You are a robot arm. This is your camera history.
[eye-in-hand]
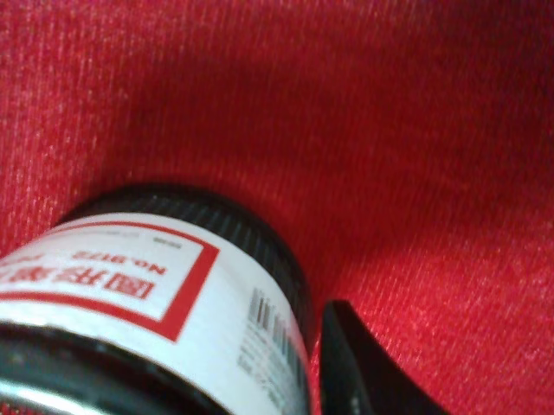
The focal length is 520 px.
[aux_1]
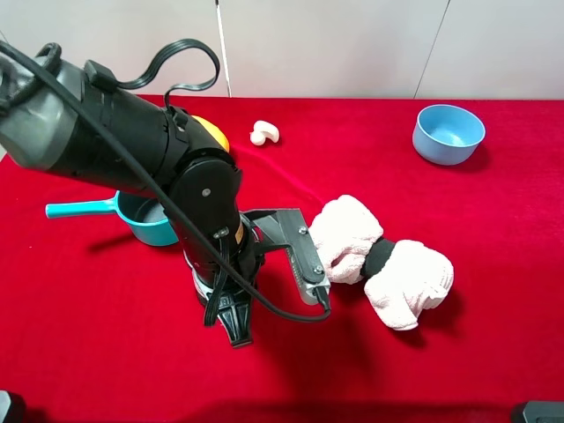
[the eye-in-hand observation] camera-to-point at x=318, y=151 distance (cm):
14.4
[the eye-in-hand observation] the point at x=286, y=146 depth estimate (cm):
14.3
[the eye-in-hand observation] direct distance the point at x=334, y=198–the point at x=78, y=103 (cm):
7.3
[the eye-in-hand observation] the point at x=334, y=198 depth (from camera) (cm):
14.8
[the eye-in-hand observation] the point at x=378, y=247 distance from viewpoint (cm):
15.3
